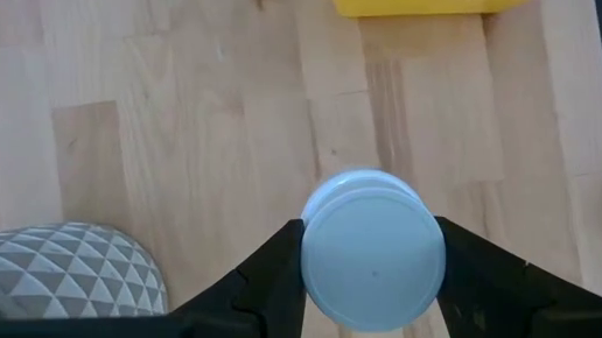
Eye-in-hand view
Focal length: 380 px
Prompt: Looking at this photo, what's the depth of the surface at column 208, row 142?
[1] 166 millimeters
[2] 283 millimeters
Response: 2

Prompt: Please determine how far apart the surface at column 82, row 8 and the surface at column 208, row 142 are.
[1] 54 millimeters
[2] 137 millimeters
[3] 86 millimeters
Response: 2

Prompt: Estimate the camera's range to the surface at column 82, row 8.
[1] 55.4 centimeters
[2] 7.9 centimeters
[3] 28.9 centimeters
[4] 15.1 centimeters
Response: 3

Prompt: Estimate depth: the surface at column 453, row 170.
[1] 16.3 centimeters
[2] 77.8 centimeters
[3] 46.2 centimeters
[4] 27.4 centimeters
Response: 4

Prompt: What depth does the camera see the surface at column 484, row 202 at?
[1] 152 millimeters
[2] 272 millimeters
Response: 2

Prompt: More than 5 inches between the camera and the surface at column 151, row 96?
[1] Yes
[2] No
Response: 1

